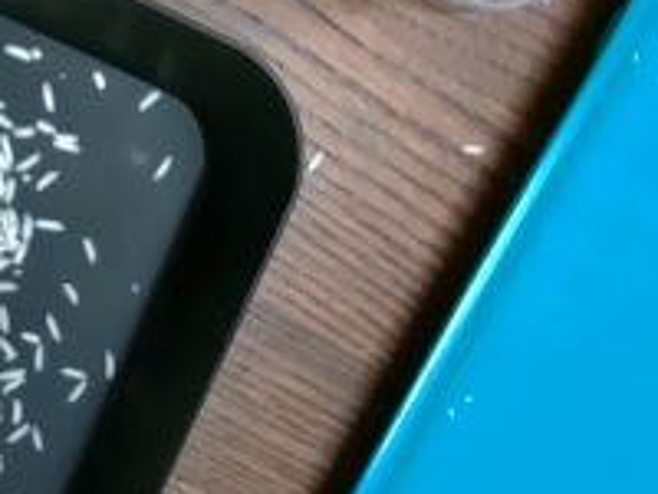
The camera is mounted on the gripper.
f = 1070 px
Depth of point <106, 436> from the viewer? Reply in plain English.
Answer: Point <106, 436> appears at a camera distance of 26 centimetres.
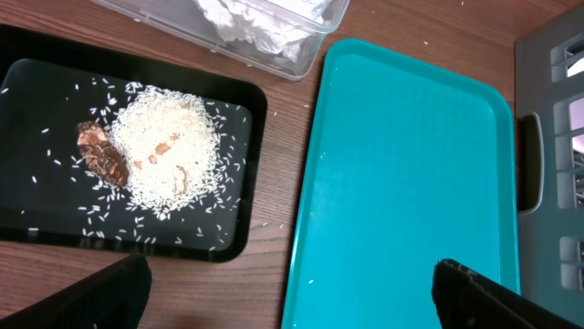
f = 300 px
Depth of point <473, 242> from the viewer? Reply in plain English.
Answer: Point <473, 242> appears at a camera distance of 39 centimetres.
